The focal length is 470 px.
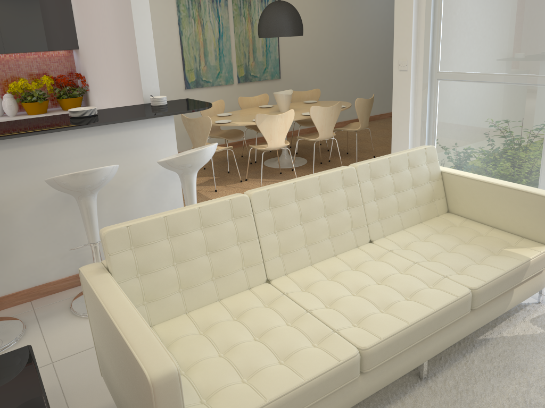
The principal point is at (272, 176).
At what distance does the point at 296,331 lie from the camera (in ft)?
7.04

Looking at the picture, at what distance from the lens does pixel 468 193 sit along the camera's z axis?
10.6 feet

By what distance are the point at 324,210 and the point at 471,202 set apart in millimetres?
1130

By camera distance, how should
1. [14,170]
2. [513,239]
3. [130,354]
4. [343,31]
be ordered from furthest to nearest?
[343,31], [14,170], [513,239], [130,354]

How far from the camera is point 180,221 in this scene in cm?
233

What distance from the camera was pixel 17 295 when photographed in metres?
3.32

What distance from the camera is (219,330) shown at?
7.16 feet

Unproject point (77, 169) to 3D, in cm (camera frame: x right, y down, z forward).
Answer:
(-140, -5, 338)

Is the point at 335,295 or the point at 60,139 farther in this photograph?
the point at 60,139

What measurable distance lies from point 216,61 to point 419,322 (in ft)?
18.9

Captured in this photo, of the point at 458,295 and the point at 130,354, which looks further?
the point at 458,295

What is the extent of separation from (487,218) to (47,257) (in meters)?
3.08

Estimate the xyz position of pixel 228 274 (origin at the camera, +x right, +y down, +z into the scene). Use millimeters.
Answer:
(-229, 512, 2453)

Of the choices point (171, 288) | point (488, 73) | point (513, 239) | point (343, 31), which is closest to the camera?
point (171, 288)

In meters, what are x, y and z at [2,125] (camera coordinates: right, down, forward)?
(-1.96, -0.37, 3.41)

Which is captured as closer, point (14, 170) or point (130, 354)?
point (130, 354)

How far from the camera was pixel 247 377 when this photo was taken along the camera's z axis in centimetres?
190

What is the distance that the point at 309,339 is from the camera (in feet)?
6.90

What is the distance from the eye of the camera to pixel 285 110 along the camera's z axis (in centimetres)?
637

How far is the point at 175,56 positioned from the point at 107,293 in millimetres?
5388

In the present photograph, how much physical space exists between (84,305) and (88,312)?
3.37 feet

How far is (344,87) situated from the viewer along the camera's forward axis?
28.7 feet

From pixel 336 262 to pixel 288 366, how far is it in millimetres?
921
